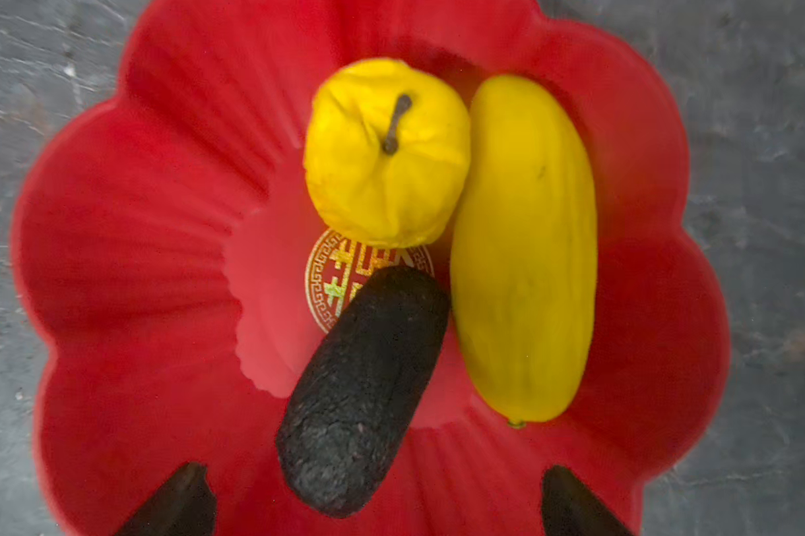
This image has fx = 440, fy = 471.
> If one sentence says the yellow fruit seen at (524, 235) is not left of centre and another says the yellow fruit seen at (524, 235) is not right of centre, which sentence is wrong, the second or the first?
the second
> If the robot was trying to centre the yellow fruit seen at (524, 235), did its aim overshoot to the right?
no
